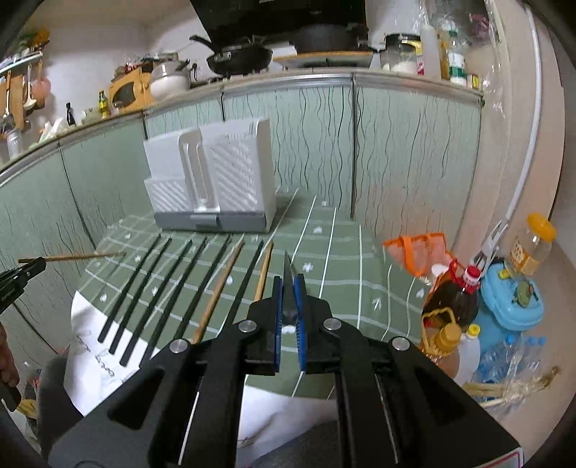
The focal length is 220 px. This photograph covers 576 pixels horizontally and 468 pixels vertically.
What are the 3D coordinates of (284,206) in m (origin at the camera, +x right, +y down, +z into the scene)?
(-0.003, -0.051, 0.460)

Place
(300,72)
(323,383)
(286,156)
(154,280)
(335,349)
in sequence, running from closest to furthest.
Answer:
1. (335,349)
2. (323,383)
3. (154,280)
4. (300,72)
5. (286,156)

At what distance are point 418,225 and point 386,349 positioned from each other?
0.760 metres

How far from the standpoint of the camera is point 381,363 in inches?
2.49

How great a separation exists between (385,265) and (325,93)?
54.6cm

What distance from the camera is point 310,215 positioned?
42.6 centimetres

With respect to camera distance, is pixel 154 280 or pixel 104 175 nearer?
pixel 154 280

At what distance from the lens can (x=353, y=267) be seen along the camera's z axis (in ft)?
0.929

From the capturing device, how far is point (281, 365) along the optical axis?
0.181 m

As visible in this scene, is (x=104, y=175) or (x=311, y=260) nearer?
(x=311, y=260)

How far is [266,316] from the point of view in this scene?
9.0 cm

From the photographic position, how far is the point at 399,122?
1.763 ft

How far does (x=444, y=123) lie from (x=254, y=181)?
2.003ft

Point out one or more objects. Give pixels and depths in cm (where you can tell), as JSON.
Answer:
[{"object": "blue container", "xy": [511, 298]}, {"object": "black chopstick", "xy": [287, 274]}, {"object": "orange bag", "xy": [417, 252], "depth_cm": 59.6}]

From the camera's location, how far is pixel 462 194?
57.5 centimetres

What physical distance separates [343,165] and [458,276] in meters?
0.486

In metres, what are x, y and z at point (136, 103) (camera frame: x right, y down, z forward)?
(-0.855, -0.732, 0.899)

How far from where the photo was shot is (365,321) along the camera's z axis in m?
0.220
